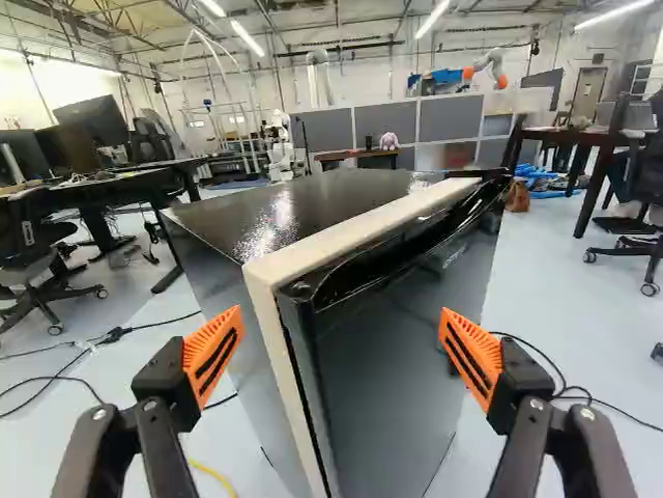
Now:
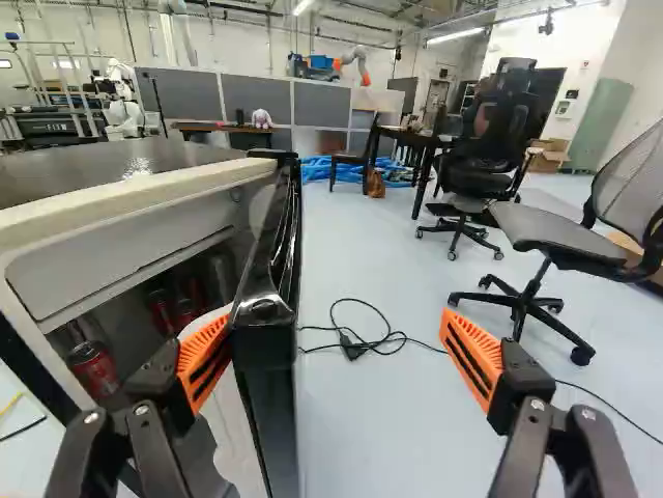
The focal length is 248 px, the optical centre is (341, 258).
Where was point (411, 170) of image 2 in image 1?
[564, 177]
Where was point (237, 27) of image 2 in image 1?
[363, 63]
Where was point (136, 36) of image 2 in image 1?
[284, 90]
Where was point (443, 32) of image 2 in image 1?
[597, 13]
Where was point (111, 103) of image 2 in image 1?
[274, 145]
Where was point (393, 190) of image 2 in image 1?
[538, 202]
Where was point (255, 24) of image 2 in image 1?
[378, 56]
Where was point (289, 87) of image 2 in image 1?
[416, 106]
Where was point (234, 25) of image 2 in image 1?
[360, 62]
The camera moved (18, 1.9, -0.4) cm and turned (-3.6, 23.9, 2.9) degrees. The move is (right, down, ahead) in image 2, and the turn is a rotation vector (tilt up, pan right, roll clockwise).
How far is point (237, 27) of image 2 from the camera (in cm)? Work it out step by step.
Same point in image 1: (363, 63)
Lens distortion: small
With the camera's turn undone = (363, 63) rotated by (3.6, -23.9, -2.9) degrees = (243, 25)
Parallax in x = 243 - 237 = 6 px, too small to triangulate
Depth ~ 555.9 cm
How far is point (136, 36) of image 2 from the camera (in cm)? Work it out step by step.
Same point in image 1: (284, 90)
Lens distortion: too large to triangulate
Depth ~ 483.7 cm
